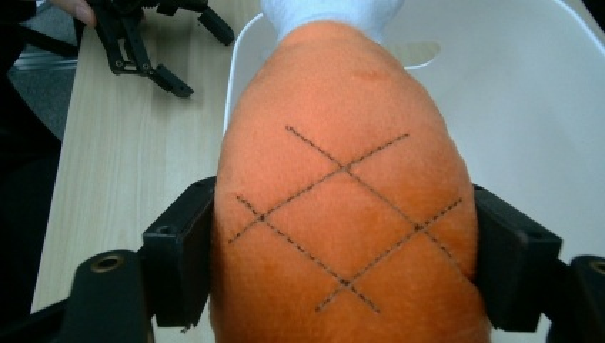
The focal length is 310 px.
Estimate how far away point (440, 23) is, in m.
0.201
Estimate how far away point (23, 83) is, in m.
1.108
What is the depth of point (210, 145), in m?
0.309
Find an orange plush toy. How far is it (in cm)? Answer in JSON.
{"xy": [346, 229], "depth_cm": 6.5}
